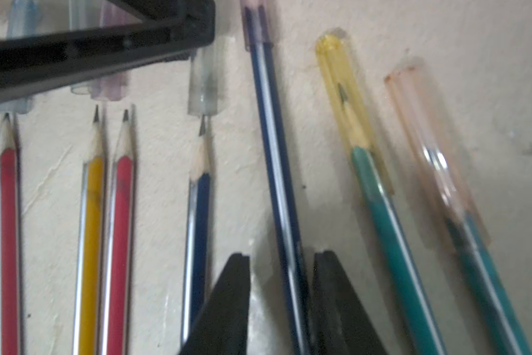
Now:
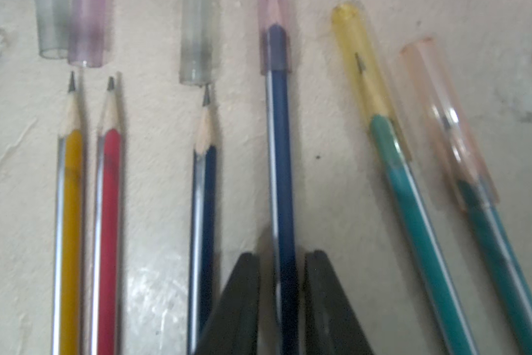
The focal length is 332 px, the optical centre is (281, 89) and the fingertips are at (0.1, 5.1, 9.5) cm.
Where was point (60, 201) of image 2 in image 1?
[83, 218]
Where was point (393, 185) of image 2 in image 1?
[374, 219]
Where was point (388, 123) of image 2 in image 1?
[368, 155]
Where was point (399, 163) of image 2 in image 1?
[379, 197]
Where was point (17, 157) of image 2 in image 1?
[56, 178]
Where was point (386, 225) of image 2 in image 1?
[371, 260]
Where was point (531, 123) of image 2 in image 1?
out of view
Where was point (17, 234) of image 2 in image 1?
[54, 245]
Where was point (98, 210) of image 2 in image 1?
[111, 228]
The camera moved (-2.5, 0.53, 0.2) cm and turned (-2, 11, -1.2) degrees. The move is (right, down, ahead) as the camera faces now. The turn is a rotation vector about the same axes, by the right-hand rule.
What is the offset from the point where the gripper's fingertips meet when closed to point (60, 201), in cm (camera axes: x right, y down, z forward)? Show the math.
Match in image 1: (83, 218)
Lens distortion: small
Without the rotation = (83, 218) rotated by (2, -11, 1.2) degrees = (-15, 218)
Shift in x = -15 - 60 = -75 px
Pixels from centre = -15 - 281 = -296 px
Depth = (focal length * move right - pixels from centre * move ahead) / shift = (332 * (-2.5) - (-296) * 0.2) / (-75) = (-830 - (-59.2)) / (-75) = -770.8 / (-75) = 10.3 cm
Right of the camera ~ -6.9 cm
Down from the camera ~ 3.2 cm
From the fingertips = (right, down, depth) - fingertips = (-6.9, 3.2, 10.3) - (0.1, 5.1, 9.5) = (-7.0, -1.9, 0.8) cm
Would closing now pinch that exact spot? no
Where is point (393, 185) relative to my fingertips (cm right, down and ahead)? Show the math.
Match in image 1: (374, 219)
Lens distortion: small
Without the rotation = (374, 219) rotated by (2, -11, 1.2) degrees = (305, 203)
Shift in x = 305 - 393 = -88 px
Pixels from centre = 305 - 281 = 24 px
Depth = (focal length * move right - pixels from centre * move ahead) / shift = (332 * (-2.5) - 24 * 0.2) / (-88) = (-830 - 4.8) / (-88) = -834.8 / (-88) = 9.5 cm
Right of the camera = (x - centre x) * depth / focal length = (393 - 281) * 9.5 / 332 = 3.2 cm
Down from the camera = (y - centre y) * depth / focal length = (185 - 89) * 9.5 / 332 = 2.7 cm
From the fingertips = (right, down, depth) - fingertips = (3.2, 2.7, 9.5) - (0.1, 5.1, 9.5) = (3.1, -2.4, 0.0) cm
Would closing now pinch that exact spot? no
